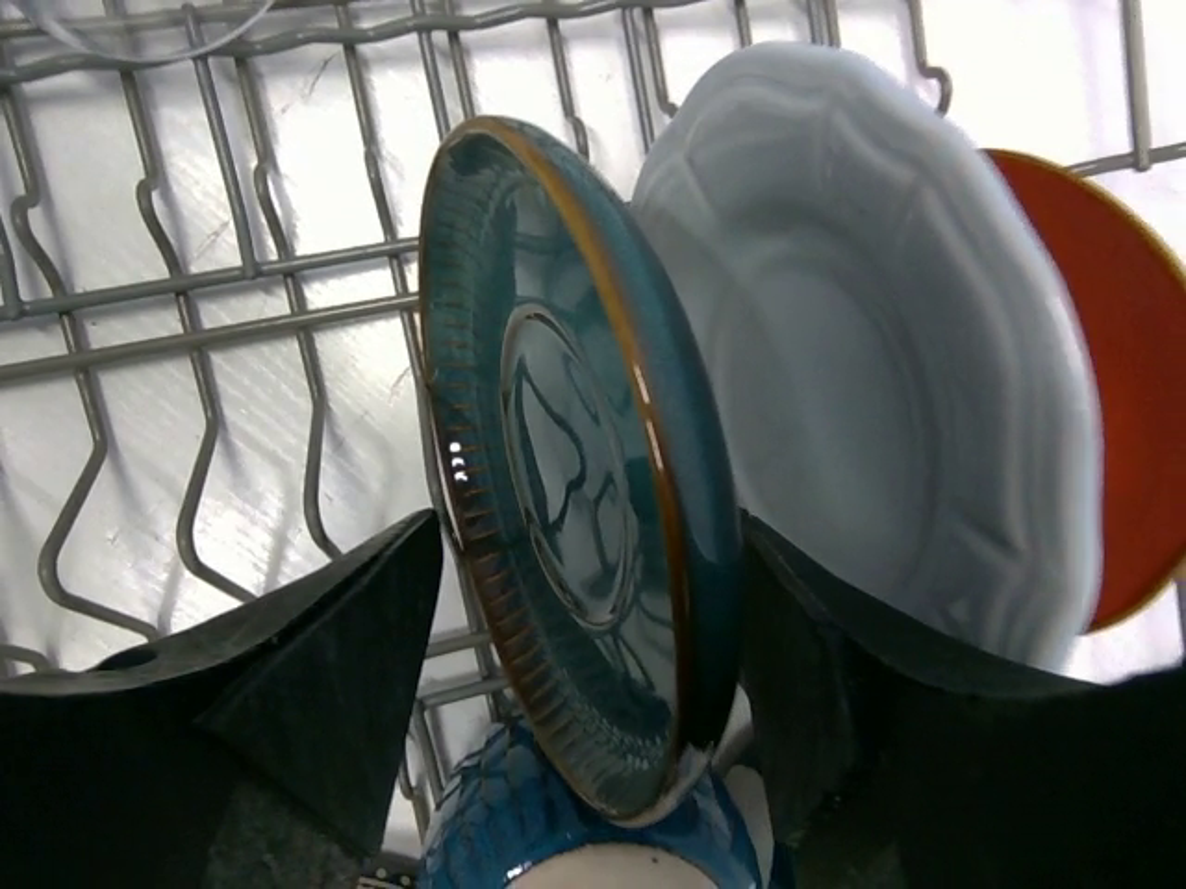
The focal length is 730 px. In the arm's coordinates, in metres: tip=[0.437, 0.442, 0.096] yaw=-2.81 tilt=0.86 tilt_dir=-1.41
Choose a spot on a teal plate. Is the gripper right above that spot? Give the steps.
Teal plate: pixel (582, 454)
Where the gripper would land: (578, 528)
Offset right in the picture ≈ 0.000 m
Offset up in the picture ≈ 0.016 m
Picture right, in the arm's axes = (cos(yaw), sin(yaw)) = (cos(-2.81), sin(-2.81)) = (-0.946, -0.326)
Picture up, in the arm's axes = (-sin(yaw), cos(yaw)) = (0.326, -0.946)
Move = offset right × picture right + offset up × picture up = 0.000 × (-0.946, -0.326) + 0.016 × (0.326, -0.946) = (0.005, -0.015) m
New position = tip + move = (0.437, 0.442) + (0.005, -0.015) = (0.442, 0.427) m
Length of the move = √(0.005² + (-0.015)²) = 0.016 m
Lined up (within 0.02 m)? 0.016 < 0.02, so yes
